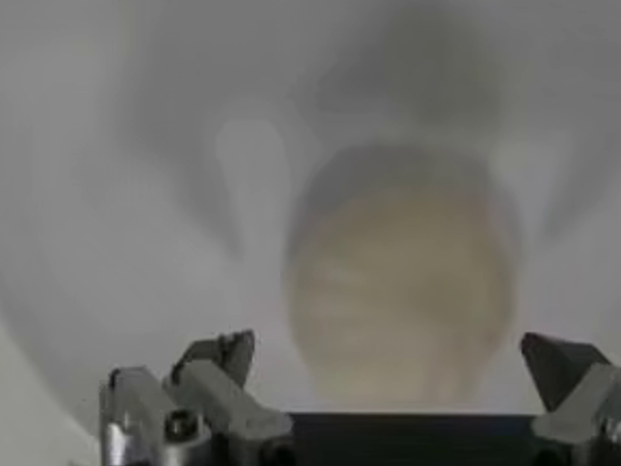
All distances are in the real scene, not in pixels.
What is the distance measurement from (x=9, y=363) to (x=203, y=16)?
0.468ft

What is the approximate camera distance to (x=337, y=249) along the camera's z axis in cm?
26.2

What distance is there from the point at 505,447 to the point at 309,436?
0.043 meters

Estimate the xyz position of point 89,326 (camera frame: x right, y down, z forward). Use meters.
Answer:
(-0.076, 0.032, 0.256)

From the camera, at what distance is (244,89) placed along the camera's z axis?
0.254 metres

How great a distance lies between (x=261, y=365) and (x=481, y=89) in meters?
0.130

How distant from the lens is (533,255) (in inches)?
10.63

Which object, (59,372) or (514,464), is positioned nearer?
(514,464)

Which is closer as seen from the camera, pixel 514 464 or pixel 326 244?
pixel 514 464

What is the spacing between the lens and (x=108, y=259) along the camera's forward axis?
0.256 meters

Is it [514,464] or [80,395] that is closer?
[514,464]

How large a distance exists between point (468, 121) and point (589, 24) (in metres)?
0.059

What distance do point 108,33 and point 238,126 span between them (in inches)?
2.12

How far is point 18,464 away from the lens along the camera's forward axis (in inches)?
10.76

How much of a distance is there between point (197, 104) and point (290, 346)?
0.307 ft

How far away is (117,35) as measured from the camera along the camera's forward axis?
246 mm

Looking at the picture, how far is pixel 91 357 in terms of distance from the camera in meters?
0.258

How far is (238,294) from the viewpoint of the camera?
264 mm

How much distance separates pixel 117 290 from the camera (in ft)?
0.844

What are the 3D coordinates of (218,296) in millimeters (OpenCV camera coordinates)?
(-33, 23, 263)

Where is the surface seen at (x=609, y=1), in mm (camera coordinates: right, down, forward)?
(113, -87, 257)
